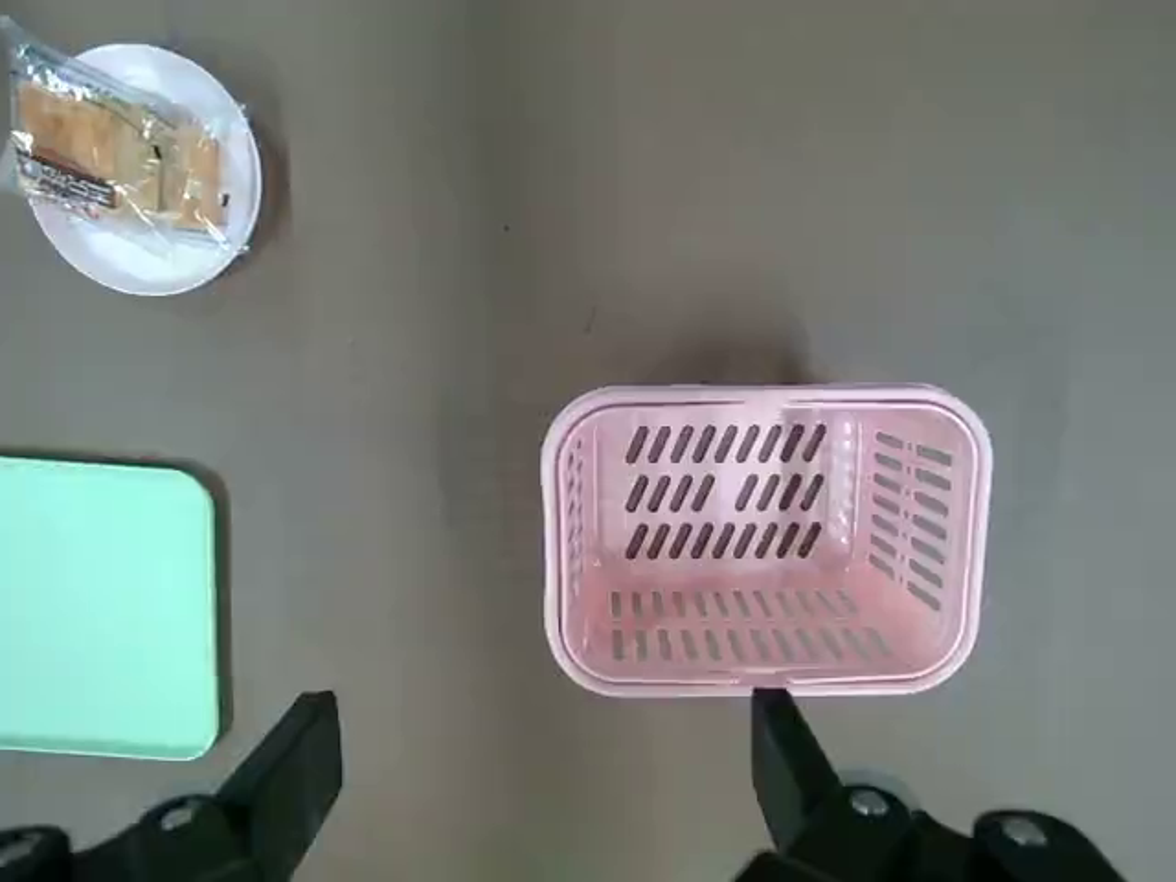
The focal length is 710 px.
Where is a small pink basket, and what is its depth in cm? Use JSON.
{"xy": [748, 537], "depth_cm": 59.7}
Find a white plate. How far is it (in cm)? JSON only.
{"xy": [120, 265], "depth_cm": 56.8}
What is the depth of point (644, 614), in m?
0.549
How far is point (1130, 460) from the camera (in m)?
0.580
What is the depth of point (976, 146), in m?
0.543
